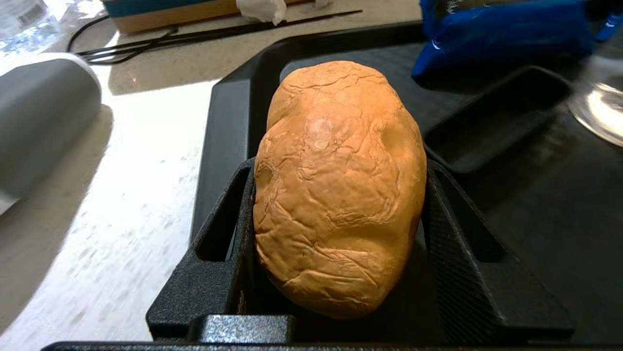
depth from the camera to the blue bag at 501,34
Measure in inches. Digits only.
7.7

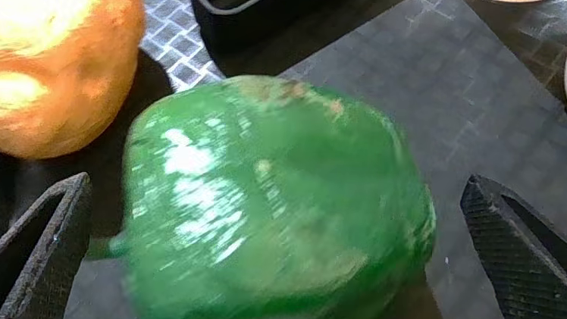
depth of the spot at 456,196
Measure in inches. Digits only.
6.8

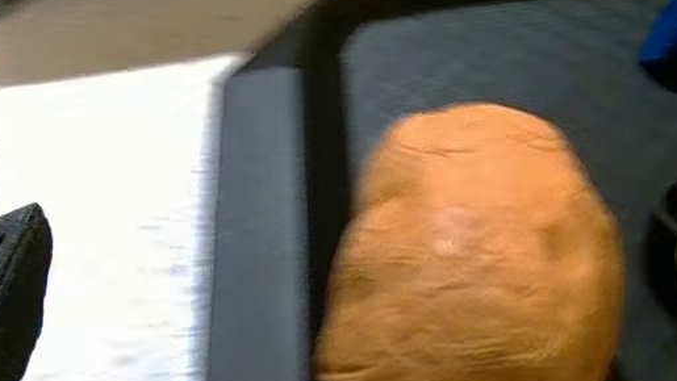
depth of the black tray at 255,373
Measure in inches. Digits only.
7.4

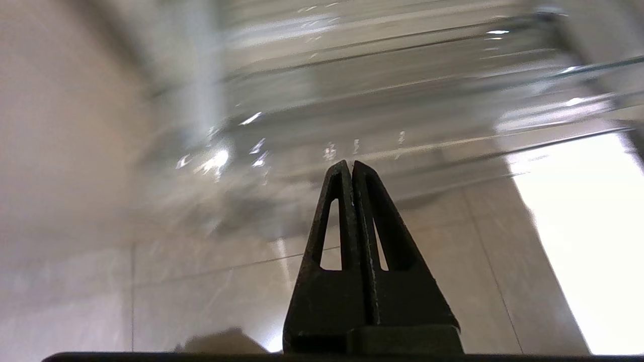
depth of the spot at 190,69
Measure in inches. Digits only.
16.8

